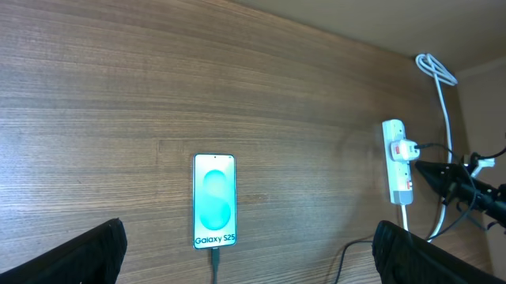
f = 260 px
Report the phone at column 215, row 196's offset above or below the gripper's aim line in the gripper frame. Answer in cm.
18.6 cm down
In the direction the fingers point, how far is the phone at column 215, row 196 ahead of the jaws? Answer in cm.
25.9 cm
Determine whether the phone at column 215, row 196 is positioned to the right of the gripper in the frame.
No
